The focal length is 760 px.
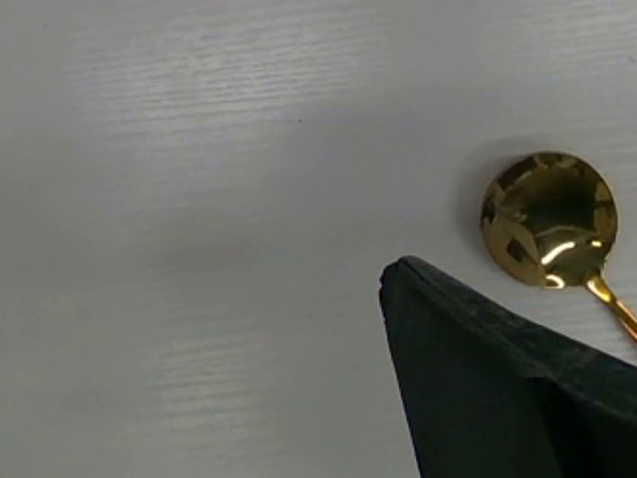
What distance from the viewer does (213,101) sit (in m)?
0.24

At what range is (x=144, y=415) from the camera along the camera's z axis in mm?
262

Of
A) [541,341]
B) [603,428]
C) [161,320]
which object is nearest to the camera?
[603,428]

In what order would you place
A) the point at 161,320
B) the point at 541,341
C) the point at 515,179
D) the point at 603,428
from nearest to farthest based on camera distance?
the point at 603,428 < the point at 541,341 < the point at 515,179 < the point at 161,320

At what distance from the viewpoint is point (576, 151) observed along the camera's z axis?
0.815ft

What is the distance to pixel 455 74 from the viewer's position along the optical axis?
0.24 meters

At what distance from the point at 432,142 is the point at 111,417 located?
5.64 inches

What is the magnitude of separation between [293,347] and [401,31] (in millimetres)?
109

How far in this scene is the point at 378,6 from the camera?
0.24 metres

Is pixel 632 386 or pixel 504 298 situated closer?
pixel 632 386

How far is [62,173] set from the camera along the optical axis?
247mm

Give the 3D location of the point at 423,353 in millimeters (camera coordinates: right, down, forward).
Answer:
(17, 18, 130)

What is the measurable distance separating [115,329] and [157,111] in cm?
7.6

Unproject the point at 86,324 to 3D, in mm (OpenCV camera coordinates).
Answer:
(-80, 30, 256)

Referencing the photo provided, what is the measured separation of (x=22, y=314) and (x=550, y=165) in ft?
0.59

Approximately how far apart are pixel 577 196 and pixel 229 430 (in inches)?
5.29

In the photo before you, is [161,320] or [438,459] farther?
[161,320]

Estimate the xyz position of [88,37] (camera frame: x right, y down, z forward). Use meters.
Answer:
(-0.076, -0.067, 0.240)

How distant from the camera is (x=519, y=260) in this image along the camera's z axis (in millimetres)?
234

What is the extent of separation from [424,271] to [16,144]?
0.17 metres

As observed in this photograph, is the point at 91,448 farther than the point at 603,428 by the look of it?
Yes

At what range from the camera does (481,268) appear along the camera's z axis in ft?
0.83

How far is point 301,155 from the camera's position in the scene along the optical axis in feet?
0.81
